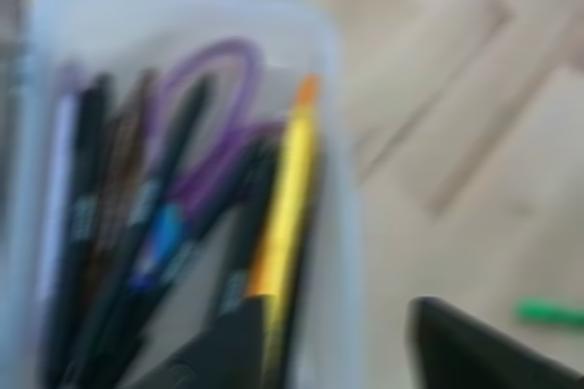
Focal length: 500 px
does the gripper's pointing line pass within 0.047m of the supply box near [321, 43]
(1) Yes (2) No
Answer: 2
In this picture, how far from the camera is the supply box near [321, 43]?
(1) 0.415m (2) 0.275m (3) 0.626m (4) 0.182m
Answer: 2
